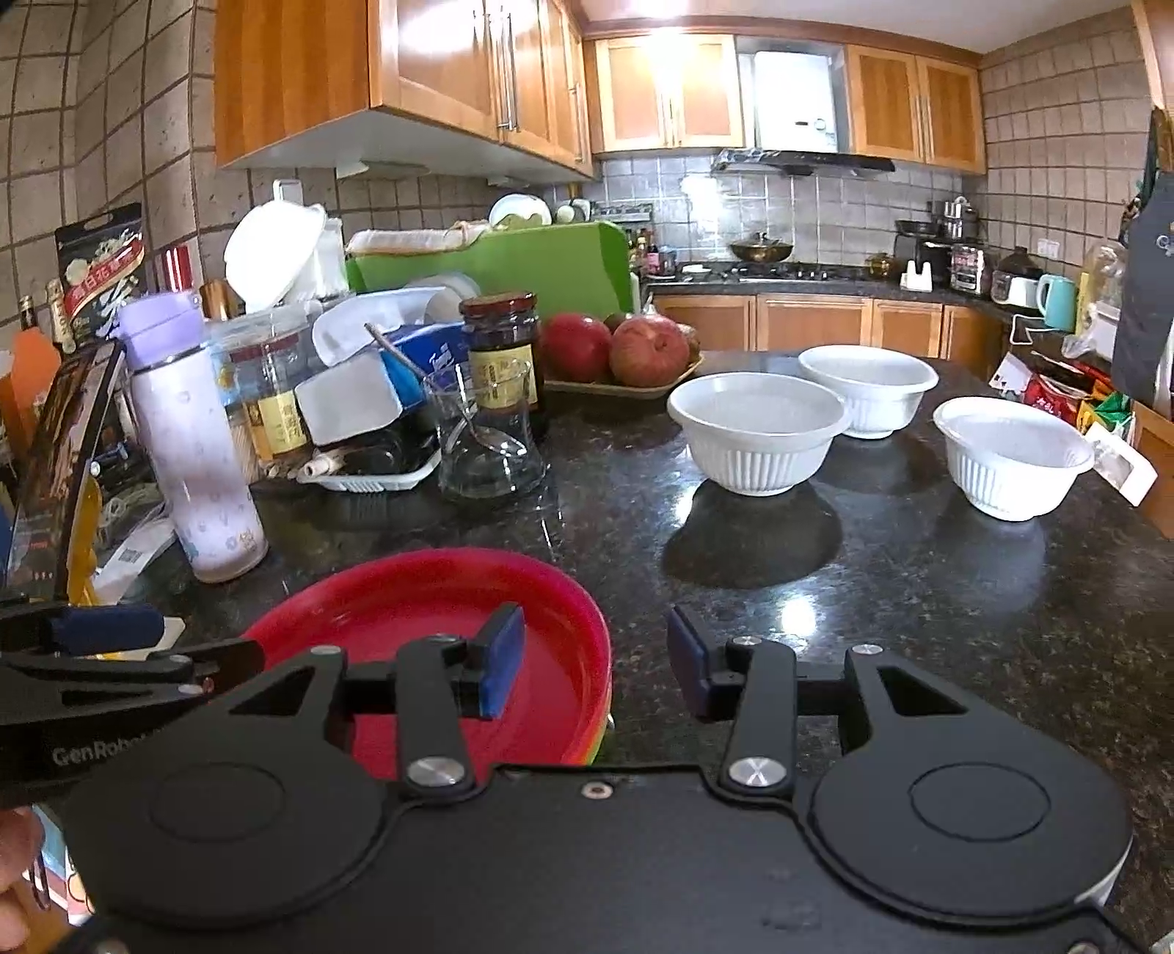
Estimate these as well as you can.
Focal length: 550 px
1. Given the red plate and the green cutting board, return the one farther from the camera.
green cutting board
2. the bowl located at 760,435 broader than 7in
no
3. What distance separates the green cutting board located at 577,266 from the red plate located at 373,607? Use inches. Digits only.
21.3
